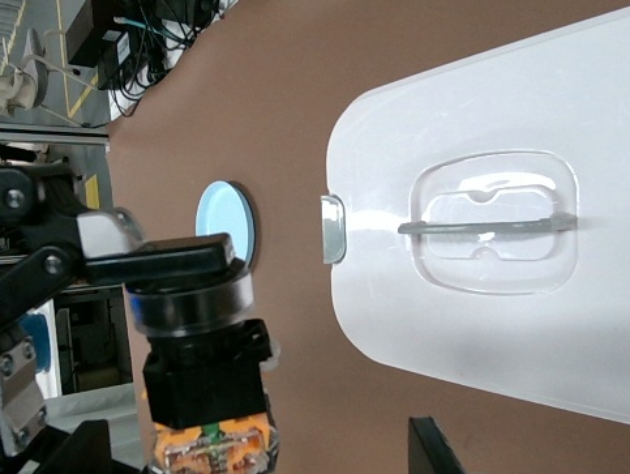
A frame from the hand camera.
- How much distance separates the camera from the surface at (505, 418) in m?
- 0.512 m or so.
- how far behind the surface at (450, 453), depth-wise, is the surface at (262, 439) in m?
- 0.026 m, approximately.
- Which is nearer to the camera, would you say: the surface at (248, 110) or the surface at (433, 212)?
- Looks like the surface at (433, 212).
